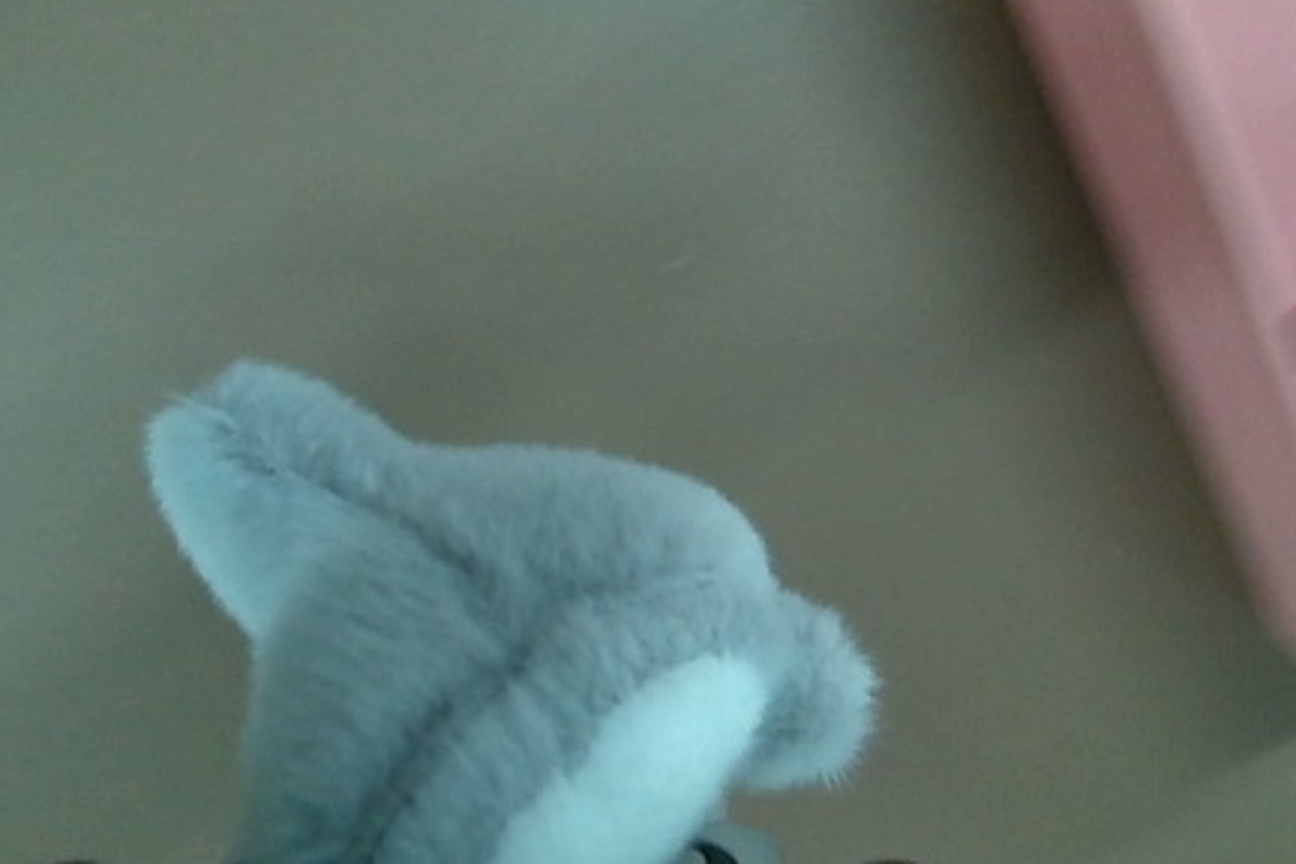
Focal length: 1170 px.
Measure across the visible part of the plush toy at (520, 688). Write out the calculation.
Actual size ≈ 7.4 cm
Endpoints: (243, 748), (838, 621)
Size in the image = √((838 - 243)² + (748 - 621)²) = 608 px
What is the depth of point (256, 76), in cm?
34.9
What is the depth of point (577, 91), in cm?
35.3
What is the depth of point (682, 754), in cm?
12.0
